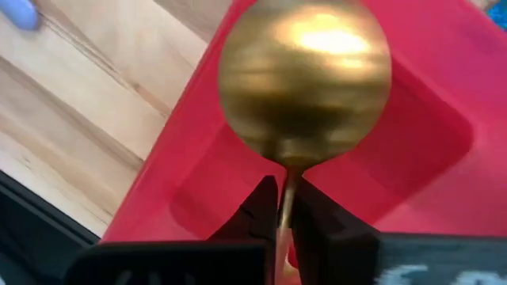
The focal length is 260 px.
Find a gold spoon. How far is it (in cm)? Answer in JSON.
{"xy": [305, 74], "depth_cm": 6.5}
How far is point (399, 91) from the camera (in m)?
0.122
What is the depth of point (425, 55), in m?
0.114
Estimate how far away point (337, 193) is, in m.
0.151
